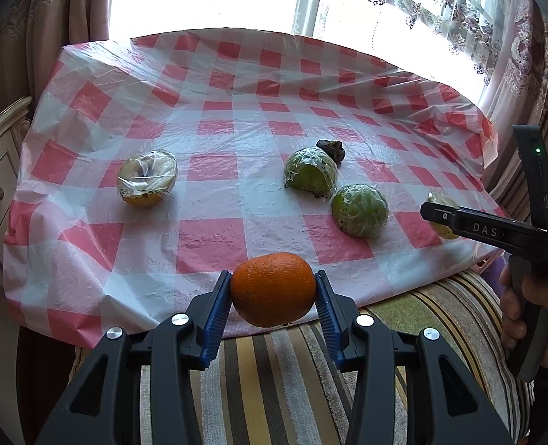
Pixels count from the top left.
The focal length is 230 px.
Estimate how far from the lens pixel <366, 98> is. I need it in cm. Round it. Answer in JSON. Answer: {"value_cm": 56}
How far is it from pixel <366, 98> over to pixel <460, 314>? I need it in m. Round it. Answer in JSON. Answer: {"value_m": 0.62}
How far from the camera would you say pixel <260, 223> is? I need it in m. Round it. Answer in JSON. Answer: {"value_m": 0.21}
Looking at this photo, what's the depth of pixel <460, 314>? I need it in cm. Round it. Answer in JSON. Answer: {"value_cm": 14}
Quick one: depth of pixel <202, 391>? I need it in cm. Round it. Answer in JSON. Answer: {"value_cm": 10}
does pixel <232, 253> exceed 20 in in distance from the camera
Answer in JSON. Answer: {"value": false}
